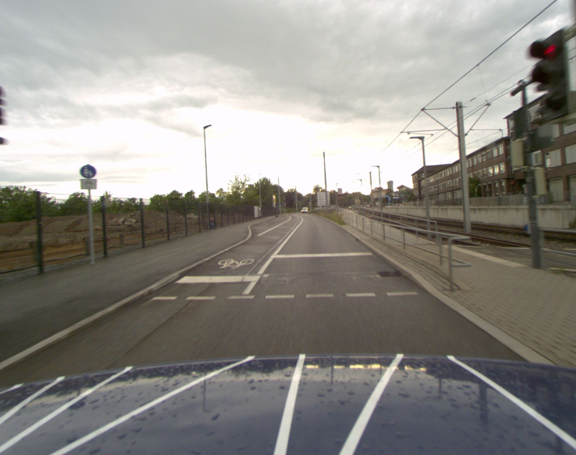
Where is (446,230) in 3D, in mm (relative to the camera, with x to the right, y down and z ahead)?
(9324, 188, 16439)

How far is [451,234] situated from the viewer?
48.9 ft

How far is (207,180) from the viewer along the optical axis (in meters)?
22.8

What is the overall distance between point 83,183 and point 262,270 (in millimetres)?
5909

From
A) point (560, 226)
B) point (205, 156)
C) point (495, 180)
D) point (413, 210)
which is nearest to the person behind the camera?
point (560, 226)

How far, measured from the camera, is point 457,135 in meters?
15.6

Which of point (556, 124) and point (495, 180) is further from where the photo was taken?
point (495, 180)

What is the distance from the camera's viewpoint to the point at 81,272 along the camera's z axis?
8.37m

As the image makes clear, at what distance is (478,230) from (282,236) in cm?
1136

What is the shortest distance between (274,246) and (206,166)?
42.7 ft

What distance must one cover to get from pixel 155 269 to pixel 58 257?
22.2 feet

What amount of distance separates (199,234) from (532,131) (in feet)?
57.2

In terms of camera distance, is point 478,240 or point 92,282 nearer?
point 92,282

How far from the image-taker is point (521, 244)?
11264mm

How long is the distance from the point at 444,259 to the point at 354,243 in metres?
4.28

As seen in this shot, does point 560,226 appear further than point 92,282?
Yes

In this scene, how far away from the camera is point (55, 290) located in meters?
6.61

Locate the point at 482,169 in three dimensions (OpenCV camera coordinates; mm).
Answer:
(47139, -14040, 66507)

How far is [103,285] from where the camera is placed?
268 inches

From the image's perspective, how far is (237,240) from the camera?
1472 centimetres

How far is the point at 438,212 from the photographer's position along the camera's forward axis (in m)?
30.8

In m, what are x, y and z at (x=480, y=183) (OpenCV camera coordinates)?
(47.37, -10.89, 67.74)

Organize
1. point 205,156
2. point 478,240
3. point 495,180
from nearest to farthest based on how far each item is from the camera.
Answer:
point 478,240 < point 205,156 < point 495,180
